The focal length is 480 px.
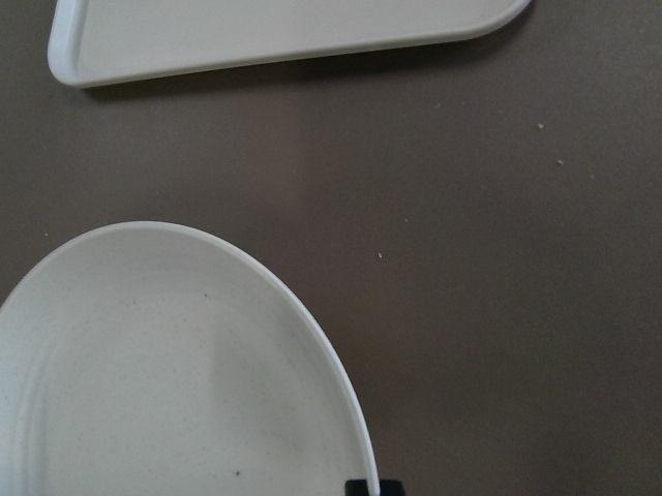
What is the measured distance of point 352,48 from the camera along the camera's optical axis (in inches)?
9.27

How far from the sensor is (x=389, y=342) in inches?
8.37

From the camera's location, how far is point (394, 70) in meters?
0.235

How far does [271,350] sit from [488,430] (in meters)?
0.093

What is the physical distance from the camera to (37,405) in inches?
8.80

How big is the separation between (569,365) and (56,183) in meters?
0.314

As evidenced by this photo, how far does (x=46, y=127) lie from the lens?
327 mm

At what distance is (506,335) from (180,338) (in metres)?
0.137

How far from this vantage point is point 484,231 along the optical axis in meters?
0.206

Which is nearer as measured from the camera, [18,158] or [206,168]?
[206,168]

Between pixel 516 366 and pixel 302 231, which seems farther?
pixel 302 231

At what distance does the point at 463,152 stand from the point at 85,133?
0.241 meters

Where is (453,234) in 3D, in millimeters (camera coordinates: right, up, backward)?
(53, 5, -211)

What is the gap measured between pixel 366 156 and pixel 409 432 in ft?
0.418

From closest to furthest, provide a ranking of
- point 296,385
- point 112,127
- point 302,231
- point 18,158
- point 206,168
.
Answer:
point 296,385
point 302,231
point 206,168
point 112,127
point 18,158

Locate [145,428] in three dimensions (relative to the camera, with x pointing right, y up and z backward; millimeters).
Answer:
(-82, -80, -210)

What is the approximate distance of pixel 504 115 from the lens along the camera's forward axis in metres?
0.211

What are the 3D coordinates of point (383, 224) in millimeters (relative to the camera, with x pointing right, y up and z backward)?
(24, 10, -223)

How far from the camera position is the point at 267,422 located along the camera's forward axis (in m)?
0.190

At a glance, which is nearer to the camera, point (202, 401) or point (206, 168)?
point (202, 401)

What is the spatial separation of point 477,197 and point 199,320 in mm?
131

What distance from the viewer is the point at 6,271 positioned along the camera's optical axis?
317 mm

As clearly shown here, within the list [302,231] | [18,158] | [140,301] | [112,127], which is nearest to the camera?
[140,301]
